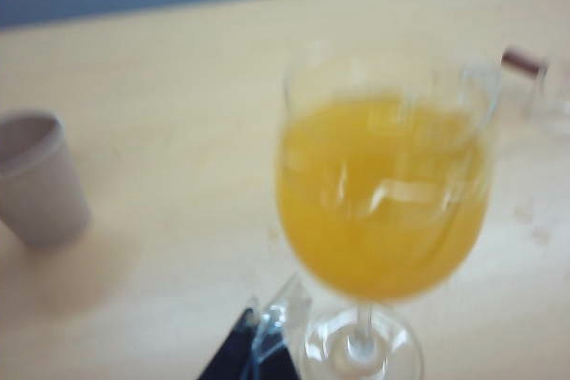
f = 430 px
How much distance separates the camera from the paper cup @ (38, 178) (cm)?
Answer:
Around 29.4 centimeters
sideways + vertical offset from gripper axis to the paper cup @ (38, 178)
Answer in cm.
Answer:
17.1 centimeters to the left and 7.7 centimeters down
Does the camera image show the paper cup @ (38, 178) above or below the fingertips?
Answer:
Above
